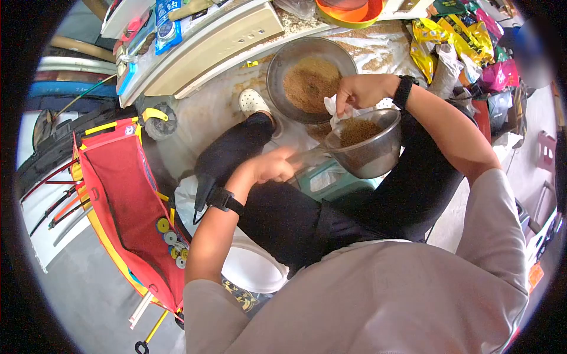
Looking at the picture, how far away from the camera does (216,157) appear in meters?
0.352

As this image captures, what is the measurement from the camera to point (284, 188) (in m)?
0.449

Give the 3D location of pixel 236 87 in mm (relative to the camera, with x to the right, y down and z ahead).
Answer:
(-270, -405, 758)

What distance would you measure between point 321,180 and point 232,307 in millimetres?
681

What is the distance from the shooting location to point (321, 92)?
0.685 metres

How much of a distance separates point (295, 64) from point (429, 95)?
0.625m

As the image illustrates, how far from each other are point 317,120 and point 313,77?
189mm

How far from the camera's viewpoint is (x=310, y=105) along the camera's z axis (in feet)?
2.316

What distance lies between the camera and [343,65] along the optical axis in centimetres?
65.1

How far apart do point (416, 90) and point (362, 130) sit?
0.181 meters

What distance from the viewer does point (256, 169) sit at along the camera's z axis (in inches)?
12.61

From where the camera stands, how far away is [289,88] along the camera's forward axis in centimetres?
70.5

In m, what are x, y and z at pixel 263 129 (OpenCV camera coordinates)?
(-0.102, -0.147, 0.585)

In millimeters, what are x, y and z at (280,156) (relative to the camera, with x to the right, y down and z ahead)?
(-25, -33, 346)

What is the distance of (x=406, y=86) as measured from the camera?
0.227 m

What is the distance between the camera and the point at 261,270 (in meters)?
0.784
